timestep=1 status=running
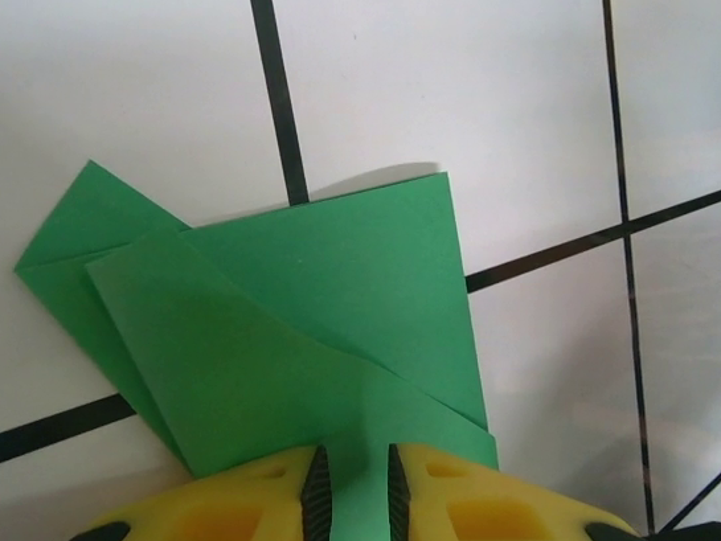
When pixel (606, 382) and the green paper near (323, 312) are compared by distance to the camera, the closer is the green paper near (323, 312).
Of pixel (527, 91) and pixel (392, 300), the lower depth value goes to pixel (392, 300).
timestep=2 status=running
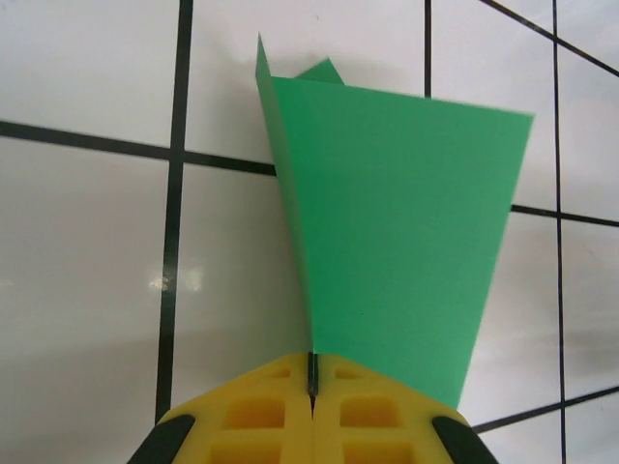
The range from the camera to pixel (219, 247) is 4.5 inches.
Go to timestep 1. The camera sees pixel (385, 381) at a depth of 3.9 inches.
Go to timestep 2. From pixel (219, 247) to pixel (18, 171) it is 2.1 inches.
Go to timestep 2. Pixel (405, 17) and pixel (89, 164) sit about 5.3 inches from each other.
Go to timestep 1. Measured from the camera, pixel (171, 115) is 3.1 inches away.
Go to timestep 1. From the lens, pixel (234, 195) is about 3.3 inches away.
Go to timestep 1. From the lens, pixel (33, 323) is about 2.7 inches away.
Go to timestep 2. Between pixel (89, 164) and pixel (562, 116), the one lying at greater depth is pixel (562, 116).
